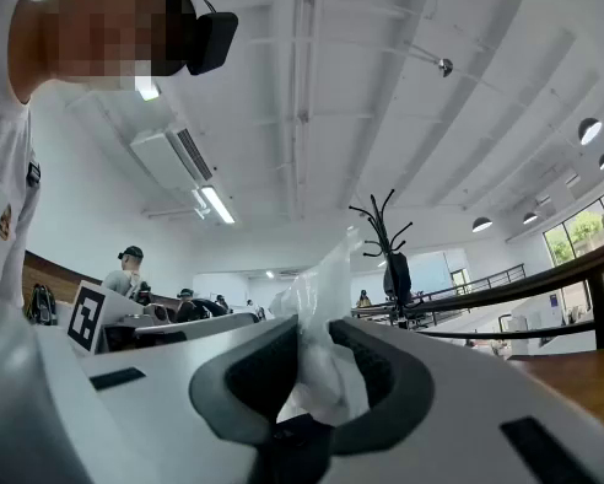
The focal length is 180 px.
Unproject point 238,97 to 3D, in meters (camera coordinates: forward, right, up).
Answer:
(2.124, -0.920, 2.013)

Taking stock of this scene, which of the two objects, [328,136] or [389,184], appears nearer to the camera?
[328,136]

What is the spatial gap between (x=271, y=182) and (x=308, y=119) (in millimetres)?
1704

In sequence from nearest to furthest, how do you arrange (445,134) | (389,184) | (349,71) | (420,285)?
(349,71) < (445,134) < (389,184) < (420,285)

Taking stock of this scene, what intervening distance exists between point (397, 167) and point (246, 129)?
332.7 cm

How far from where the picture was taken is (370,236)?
4765 millimetres

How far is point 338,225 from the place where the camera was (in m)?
5.15

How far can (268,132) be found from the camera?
2.73 metres

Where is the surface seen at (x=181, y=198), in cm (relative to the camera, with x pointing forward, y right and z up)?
(335.8, -246.4, 84.6)

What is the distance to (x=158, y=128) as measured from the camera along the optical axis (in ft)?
5.96

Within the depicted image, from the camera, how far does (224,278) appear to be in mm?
5207

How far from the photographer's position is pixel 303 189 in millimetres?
4100

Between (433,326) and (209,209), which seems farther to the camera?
(433,326)

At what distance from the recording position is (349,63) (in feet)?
6.00

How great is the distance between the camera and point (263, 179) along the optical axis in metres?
3.75

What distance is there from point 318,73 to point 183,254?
4.98 m

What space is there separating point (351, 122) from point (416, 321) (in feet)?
17.57

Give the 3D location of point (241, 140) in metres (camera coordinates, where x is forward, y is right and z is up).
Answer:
(2.813, -1.049, 1.698)

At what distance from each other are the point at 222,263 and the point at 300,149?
142.75 inches

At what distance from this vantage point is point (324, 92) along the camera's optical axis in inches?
87.88

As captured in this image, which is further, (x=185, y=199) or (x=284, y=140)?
(x=185, y=199)

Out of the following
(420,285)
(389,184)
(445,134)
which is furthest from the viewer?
(420,285)

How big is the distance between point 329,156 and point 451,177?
11.305 feet
